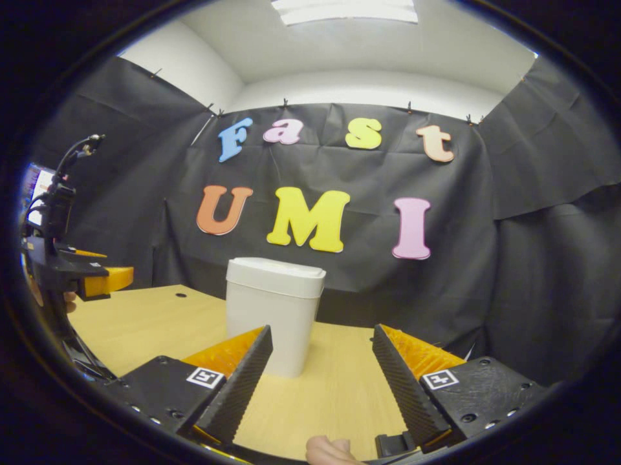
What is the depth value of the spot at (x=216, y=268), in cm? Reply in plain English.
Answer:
That's 92.6 cm.
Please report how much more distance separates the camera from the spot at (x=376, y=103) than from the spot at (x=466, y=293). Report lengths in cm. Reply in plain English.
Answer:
Something like 36.7 cm.
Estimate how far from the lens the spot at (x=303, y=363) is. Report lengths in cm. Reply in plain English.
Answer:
38.2 cm from the camera.
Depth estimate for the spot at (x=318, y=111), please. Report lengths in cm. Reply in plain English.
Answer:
About 104.3 cm.
